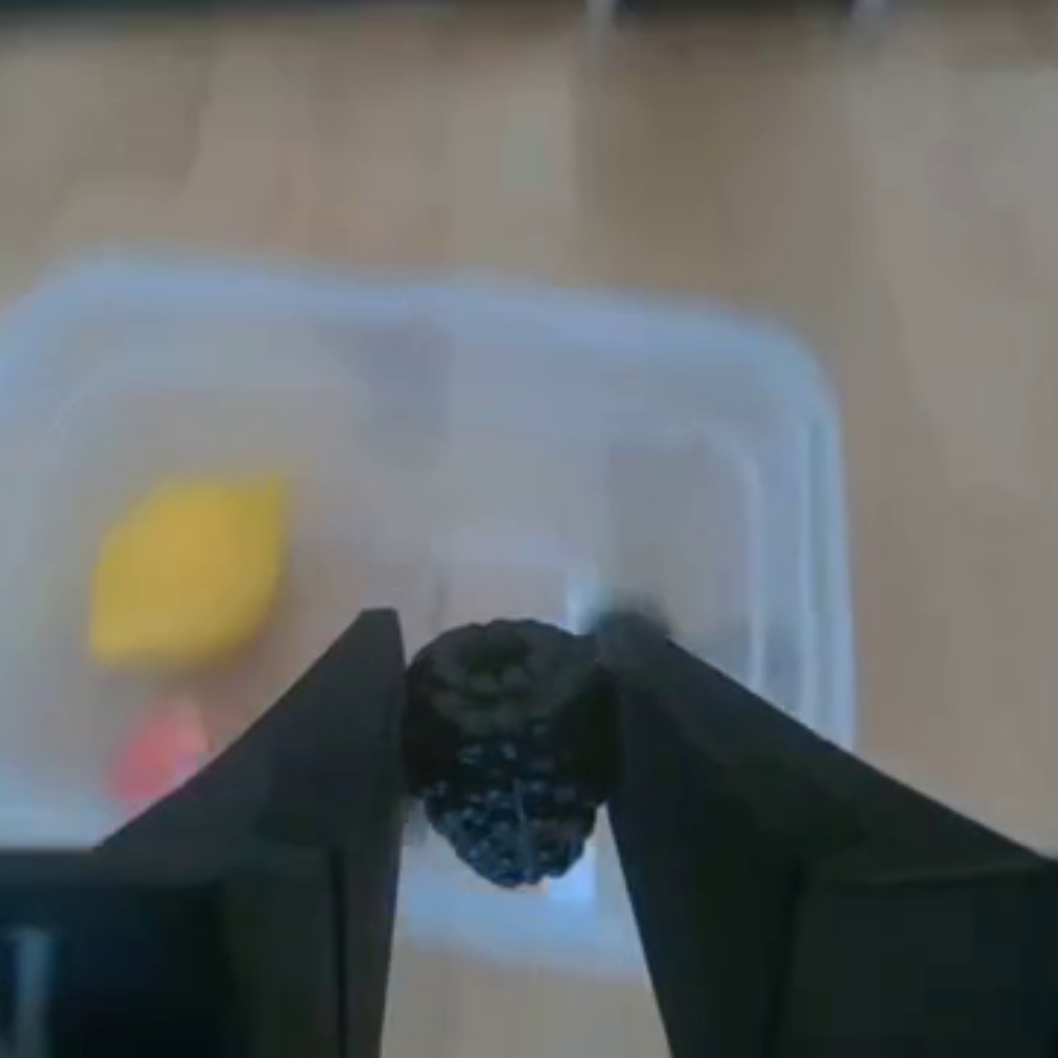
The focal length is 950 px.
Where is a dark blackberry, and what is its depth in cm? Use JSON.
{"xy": [504, 747], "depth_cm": 9.1}
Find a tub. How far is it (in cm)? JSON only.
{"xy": [348, 412], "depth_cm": 29.8}
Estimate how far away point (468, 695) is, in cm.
9.5
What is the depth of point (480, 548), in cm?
27.2
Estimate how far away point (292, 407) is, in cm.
30.0
